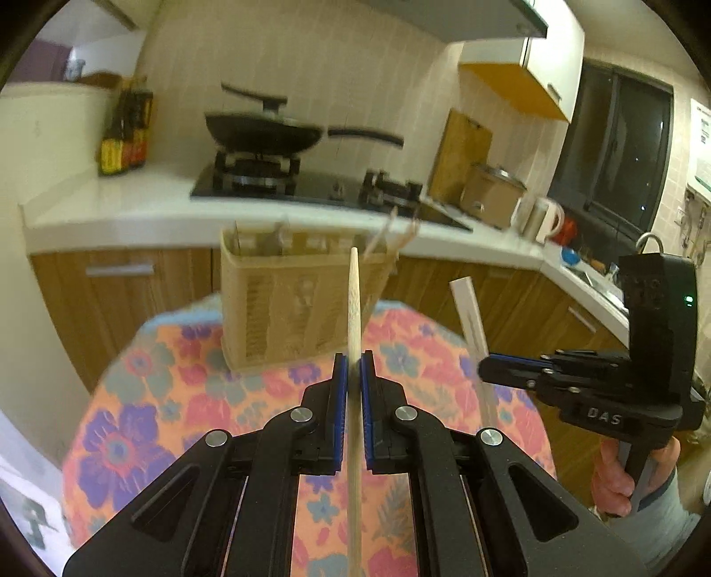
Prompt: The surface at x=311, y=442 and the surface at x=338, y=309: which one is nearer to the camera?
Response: the surface at x=311, y=442

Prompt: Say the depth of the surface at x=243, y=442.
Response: ~2.8 inches

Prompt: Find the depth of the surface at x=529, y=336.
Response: ~36.3 inches

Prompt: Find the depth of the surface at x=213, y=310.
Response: ~13.7 inches

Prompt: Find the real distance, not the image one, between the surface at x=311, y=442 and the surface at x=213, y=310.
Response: ~13.1 inches

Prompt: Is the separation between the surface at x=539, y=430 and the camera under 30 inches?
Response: yes

